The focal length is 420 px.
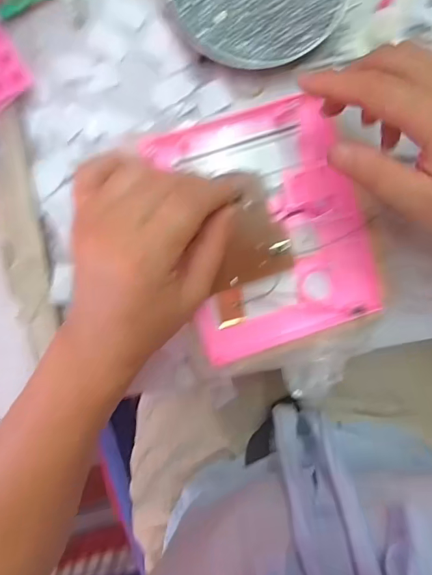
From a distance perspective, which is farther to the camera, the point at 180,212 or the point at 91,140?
the point at 91,140

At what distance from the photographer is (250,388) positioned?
41.4cm

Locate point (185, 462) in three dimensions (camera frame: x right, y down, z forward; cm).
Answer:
(-2.9, 16.6, 40.6)

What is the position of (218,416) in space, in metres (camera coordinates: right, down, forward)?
(0.003, 0.121, 0.399)

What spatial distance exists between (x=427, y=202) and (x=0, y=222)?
29.4 cm

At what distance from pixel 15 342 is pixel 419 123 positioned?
1.060 feet

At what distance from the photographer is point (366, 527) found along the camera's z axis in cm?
24.2

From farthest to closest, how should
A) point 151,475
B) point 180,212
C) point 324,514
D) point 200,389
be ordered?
point 151,475, point 200,389, point 324,514, point 180,212

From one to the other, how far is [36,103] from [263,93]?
17.3cm

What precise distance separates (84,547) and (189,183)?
100.4 cm

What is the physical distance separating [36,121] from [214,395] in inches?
10.78

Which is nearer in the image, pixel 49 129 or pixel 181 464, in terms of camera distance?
pixel 49 129

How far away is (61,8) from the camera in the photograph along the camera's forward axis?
1.039 feet

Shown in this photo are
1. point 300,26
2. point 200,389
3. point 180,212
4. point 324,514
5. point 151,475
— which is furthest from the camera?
point 151,475

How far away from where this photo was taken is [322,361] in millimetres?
314

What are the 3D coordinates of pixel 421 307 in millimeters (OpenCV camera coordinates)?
(167, 17, 336)

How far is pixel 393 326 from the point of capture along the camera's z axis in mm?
331

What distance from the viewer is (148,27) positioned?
0.320m

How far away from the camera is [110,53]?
0.323 meters

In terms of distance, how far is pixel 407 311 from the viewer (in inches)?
13.11

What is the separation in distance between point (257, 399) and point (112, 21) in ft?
1.141

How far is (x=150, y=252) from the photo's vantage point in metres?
0.208

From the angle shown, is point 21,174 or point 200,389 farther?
point 200,389
